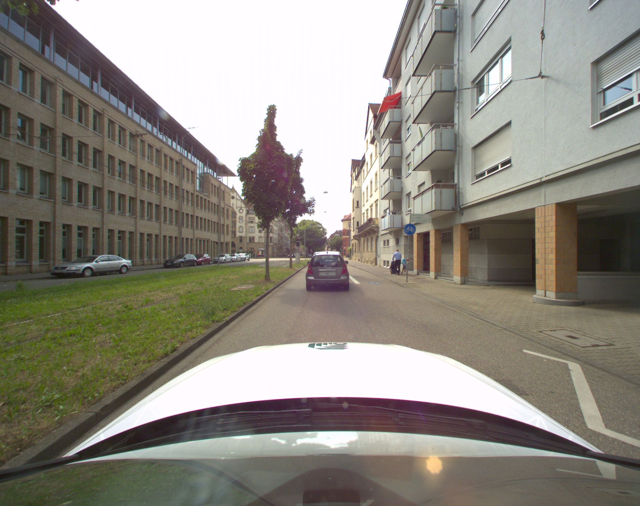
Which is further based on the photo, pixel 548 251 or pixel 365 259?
pixel 365 259

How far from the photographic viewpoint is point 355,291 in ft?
30.6

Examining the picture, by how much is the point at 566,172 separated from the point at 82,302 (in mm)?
13763

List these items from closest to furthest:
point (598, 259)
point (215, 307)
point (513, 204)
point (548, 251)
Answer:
point (215, 307) < point (548, 251) < point (513, 204) < point (598, 259)

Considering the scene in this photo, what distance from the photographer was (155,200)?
2822 centimetres

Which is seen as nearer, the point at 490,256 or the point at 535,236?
the point at 535,236

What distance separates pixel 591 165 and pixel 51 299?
49.9ft

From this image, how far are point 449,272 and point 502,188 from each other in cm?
708

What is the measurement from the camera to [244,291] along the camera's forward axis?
9.05m

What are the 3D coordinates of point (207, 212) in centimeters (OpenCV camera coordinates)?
(-1979, -652, 4064)

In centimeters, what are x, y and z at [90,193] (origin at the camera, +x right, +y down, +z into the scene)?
(-1980, -486, 2023)

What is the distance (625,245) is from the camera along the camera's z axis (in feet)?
33.3

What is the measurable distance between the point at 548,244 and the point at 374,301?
16.8 ft

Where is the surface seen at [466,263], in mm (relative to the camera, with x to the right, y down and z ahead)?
(6567, 552, 11119)

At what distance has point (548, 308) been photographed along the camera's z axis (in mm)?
6208

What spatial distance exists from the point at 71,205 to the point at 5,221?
406 centimetres

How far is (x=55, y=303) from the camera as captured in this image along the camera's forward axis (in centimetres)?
657

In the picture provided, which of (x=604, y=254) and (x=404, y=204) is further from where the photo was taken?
(x=404, y=204)

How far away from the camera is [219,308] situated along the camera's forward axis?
6.06 metres

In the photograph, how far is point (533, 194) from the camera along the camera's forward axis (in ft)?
23.9

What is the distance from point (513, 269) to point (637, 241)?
5901 mm

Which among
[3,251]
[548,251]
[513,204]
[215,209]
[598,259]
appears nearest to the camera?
[548,251]

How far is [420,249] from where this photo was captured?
53.5ft
